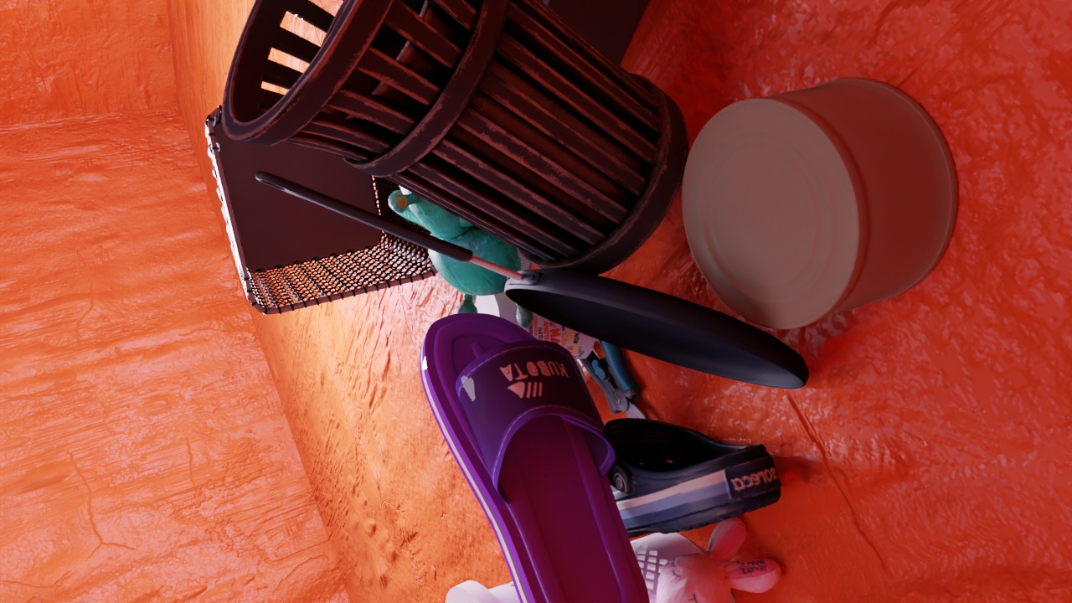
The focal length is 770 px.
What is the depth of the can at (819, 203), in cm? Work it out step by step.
Opposite edges: (682, 203), (956, 203)
Actual size ≈ 15.2 cm
Size in the image = 956 - 682 = 274 px
Distance = focal length * actual size / size in the image = 770 * 15.2 / 274 = 42.7 cm
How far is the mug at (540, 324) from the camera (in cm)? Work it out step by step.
Opposite edges: (521, 266), (594, 352)
Actual size ≈ 10.2 cm
Size in the image = sqrt((594 - 521)^2 + (352 - 266)^2) = 113 px
Distance = focal length * actual size / size in the image = 770 * 10.2 / 113 = 69.5 cm
